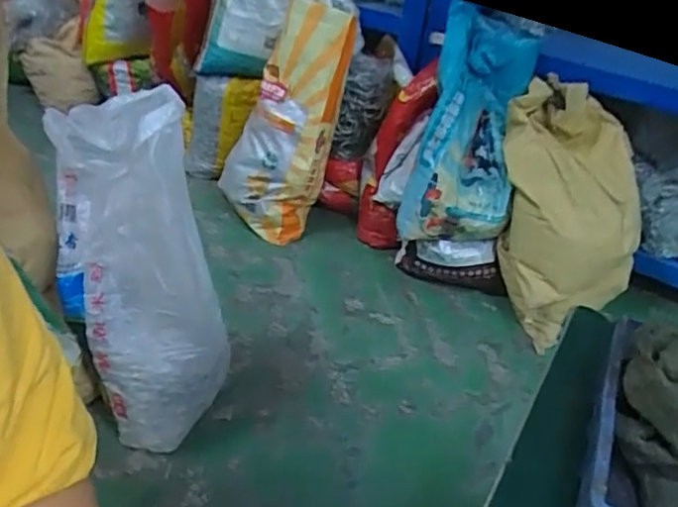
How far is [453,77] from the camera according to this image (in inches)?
52.69

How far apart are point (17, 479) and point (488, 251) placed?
4.529 feet

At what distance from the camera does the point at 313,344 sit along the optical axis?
147.7 cm

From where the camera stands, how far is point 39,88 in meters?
2.458

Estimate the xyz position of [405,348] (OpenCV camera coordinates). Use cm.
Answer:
(15.5, 22.0, 141.9)

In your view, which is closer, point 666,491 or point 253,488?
point 666,491

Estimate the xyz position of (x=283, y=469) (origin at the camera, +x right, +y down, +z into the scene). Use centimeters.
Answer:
(-10.4, 40.9, 115.5)

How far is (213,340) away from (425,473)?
1.524 ft

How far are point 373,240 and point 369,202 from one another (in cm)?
12.4

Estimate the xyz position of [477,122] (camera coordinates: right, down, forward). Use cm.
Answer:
(32.2, -30.6, 142.5)

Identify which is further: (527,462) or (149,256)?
(149,256)

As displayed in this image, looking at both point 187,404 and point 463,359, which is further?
point 463,359

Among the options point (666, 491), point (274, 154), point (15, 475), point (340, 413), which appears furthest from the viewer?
point (274, 154)

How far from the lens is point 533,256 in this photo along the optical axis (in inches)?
54.85

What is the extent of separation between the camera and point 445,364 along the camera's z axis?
1.410 m

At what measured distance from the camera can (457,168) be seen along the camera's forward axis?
59.12 inches

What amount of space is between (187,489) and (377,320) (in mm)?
609

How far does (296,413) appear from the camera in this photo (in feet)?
4.081

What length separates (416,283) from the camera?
64.85 inches

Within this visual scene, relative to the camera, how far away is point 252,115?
1.966 meters

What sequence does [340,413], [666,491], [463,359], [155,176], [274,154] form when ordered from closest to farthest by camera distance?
[666,491] → [155,176] → [340,413] → [463,359] → [274,154]

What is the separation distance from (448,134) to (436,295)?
1.369 feet

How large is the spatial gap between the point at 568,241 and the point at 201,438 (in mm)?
855
